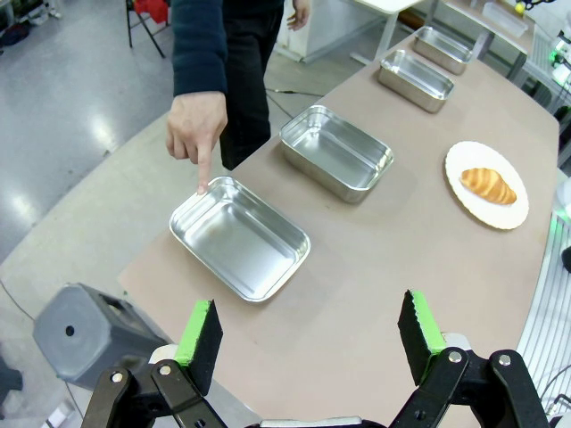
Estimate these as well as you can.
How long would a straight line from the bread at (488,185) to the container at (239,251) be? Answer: ~0.49 metres.
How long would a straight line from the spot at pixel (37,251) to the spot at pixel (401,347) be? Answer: ~1.77 metres.
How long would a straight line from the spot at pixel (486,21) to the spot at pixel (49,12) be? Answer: ~4.47 metres.
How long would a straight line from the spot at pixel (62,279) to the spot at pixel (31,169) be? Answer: ~0.85 metres.
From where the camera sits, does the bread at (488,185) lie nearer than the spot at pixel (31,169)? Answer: Yes.
